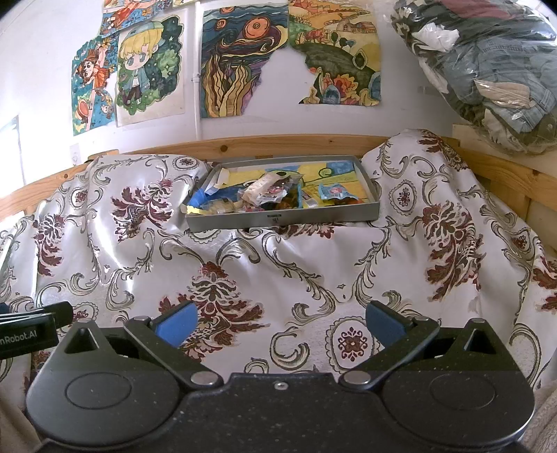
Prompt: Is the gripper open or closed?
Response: Open

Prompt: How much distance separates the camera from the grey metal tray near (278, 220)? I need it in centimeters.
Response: Close to 44.7 centimetres.

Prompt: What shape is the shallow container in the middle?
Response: It is rectangular with low, raised sides.

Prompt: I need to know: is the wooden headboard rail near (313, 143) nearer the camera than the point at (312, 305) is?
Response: No.

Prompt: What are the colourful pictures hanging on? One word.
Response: Wall

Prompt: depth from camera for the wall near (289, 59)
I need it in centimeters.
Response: The wall near (289, 59) sits about 60.8 centimetres away.

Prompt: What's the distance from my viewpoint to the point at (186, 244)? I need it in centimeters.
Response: Depth: 37.9 centimetres.

